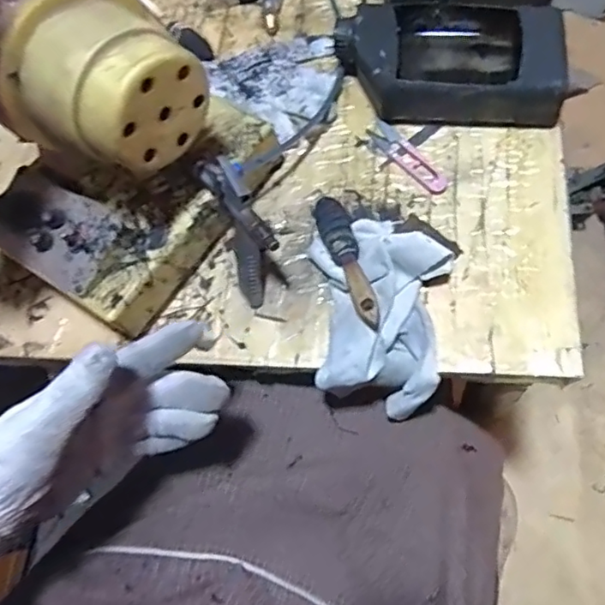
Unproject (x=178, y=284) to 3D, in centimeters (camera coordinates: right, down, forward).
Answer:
(-10.6, -1.8, 52.6)

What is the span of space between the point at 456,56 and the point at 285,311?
0.317m

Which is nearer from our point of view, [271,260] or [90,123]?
[90,123]

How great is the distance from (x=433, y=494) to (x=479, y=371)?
0.369ft

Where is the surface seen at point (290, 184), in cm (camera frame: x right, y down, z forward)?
(-1.0, -11.7, 55.3)

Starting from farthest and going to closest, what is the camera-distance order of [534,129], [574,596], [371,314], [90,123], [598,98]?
[598,98] > [574,596] > [534,129] > [371,314] > [90,123]

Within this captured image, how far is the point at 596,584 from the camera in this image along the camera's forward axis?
0.815m

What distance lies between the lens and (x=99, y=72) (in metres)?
0.366

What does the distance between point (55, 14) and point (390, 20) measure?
28.9 centimetres

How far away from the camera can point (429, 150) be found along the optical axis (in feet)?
1.745

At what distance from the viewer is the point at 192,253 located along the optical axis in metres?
0.510

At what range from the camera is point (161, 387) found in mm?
407

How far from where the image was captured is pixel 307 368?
0.489m

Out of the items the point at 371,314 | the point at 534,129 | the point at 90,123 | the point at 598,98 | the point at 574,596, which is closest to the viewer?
the point at 90,123

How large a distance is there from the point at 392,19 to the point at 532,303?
30.2 cm

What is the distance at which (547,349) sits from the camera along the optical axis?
446 millimetres

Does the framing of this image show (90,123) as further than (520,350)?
No

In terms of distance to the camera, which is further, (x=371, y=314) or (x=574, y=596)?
(x=574, y=596)

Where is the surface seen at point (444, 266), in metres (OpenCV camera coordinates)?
(0.122, -0.031, 0.470)

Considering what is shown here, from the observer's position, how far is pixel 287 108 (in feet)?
1.871

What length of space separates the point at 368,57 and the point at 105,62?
9.89 inches

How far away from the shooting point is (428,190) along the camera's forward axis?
0.518 m

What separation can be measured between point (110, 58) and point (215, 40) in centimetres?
29.8
